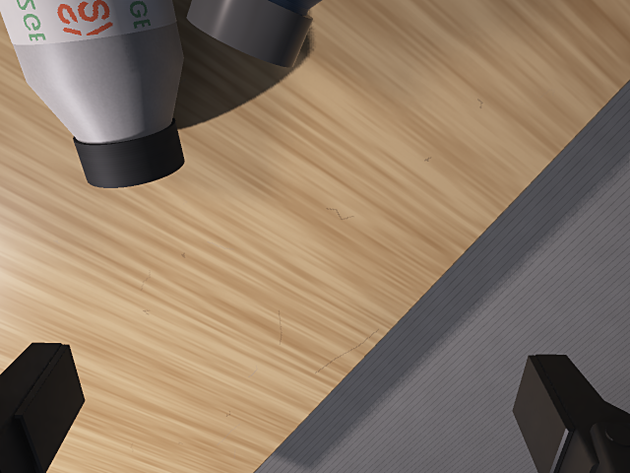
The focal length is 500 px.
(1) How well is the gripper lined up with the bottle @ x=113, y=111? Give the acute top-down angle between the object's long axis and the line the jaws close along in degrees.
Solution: 84
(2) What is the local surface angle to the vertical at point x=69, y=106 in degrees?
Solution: 59
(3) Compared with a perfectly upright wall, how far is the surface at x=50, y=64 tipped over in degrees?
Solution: 72
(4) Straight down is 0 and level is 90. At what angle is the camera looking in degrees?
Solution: 29
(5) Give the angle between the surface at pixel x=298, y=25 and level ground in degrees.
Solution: 51
